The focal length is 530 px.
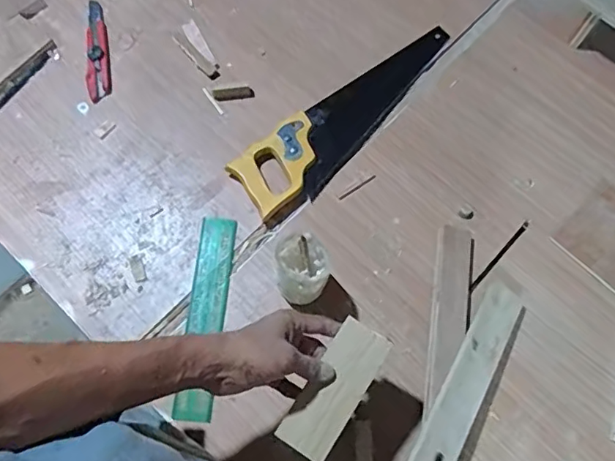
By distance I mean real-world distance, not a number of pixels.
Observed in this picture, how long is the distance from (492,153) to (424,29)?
227 millimetres

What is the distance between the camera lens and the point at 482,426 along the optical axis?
63.5cm

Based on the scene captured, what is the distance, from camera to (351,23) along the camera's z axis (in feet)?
2.673

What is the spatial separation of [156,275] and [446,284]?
14.69 inches

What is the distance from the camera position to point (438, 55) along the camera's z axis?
2.672 ft

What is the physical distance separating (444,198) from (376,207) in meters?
0.096

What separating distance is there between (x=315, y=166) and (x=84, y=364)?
0.424m

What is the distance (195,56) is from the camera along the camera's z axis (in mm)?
793

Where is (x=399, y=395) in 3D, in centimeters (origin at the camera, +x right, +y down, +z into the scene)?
(10.9, 19.7, 63.5)

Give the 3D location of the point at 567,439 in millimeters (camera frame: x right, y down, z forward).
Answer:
(309, 248, 634)

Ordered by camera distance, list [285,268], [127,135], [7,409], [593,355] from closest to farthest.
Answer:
[7,409]
[285,268]
[593,355]
[127,135]

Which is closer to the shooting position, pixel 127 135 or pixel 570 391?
pixel 570 391

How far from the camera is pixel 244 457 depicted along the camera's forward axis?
0.621 metres

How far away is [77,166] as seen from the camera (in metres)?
0.731

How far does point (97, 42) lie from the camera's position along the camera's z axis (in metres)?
0.788

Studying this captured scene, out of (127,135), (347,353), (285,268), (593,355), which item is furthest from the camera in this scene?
(127,135)

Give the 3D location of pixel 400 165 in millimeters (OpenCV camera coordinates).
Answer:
(132, -91, 752)

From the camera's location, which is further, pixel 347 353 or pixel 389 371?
pixel 389 371

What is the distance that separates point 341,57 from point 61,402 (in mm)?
606

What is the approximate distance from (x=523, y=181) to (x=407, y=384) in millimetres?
333

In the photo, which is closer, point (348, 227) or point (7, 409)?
point (7, 409)

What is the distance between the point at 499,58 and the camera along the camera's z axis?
0.811 metres

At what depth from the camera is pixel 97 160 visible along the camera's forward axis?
2.400 ft
